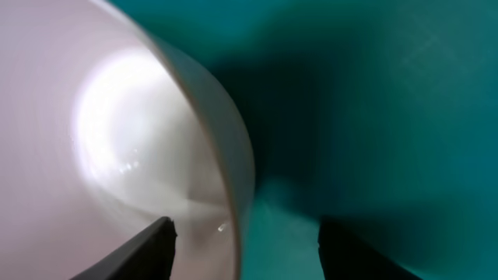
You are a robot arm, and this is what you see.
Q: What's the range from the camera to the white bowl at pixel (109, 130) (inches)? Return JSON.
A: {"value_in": 4.9}
